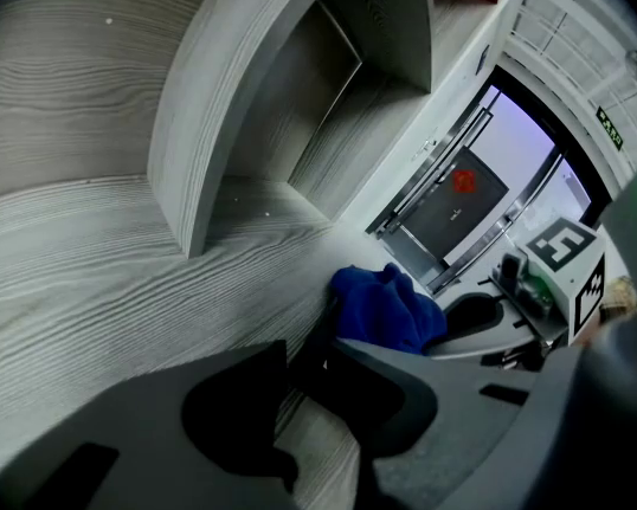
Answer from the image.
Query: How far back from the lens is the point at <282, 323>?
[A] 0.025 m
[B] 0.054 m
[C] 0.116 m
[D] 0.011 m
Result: [C] 0.116 m
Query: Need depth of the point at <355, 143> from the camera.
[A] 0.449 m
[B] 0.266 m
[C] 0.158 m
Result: [B] 0.266 m
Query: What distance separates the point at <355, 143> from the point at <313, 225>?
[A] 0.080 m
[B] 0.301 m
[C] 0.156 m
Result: [C] 0.156 m
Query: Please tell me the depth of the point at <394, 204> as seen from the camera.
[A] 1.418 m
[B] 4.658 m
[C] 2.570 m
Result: [C] 2.570 m
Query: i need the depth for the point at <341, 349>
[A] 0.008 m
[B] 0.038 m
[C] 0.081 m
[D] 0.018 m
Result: [C] 0.081 m
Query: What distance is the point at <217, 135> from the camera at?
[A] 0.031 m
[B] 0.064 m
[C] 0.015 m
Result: [B] 0.064 m
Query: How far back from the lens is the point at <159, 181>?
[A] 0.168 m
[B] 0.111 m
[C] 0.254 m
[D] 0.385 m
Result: [B] 0.111 m
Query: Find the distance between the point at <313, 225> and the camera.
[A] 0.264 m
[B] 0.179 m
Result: [A] 0.264 m
